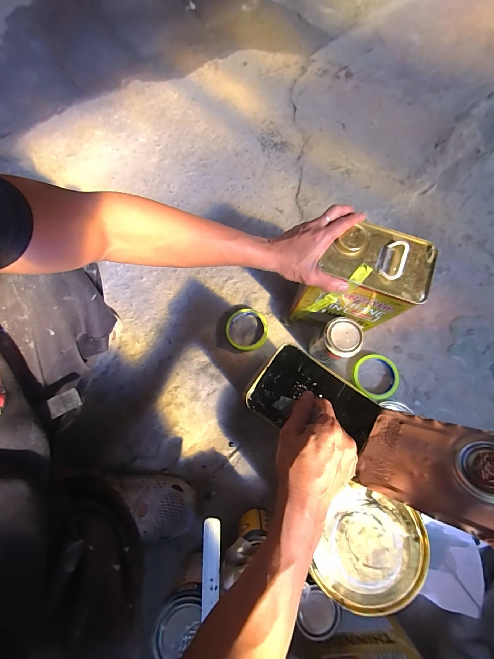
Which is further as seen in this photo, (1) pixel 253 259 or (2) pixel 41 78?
(2) pixel 41 78

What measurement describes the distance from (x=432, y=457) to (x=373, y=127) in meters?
0.984

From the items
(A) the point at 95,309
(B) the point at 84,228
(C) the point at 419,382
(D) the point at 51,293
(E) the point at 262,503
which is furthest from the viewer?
(C) the point at 419,382

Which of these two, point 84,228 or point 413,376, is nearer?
point 84,228

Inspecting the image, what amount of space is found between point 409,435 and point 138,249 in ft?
1.264

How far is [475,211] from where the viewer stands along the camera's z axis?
759 mm

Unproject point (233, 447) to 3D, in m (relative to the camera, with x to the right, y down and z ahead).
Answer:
(-0.029, 0.249, 0.600)

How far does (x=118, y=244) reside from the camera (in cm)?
31.2

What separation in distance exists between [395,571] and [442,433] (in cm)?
20.5

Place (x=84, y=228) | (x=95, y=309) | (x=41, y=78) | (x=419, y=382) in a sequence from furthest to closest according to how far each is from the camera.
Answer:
(x=41, y=78) > (x=419, y=382) > (x=95, y=309) > (x=84, y=228)

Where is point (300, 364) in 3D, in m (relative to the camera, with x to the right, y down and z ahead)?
(0.109, 0.072, 0.579)

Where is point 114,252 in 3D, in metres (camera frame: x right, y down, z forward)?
(-0.147, -0.086, 0.315)

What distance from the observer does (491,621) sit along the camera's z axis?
0.516 m

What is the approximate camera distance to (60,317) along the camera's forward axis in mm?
327

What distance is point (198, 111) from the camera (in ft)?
3.233

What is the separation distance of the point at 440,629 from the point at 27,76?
6.687 feet

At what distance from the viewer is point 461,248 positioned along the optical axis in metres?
0.729

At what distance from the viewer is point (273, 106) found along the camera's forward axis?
3.283ft

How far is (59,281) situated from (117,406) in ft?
1.269

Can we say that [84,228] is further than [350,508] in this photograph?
No

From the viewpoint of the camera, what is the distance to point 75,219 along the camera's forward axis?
10.36 inches

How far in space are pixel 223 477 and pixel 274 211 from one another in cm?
67.8

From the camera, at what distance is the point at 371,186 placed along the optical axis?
2.546ft
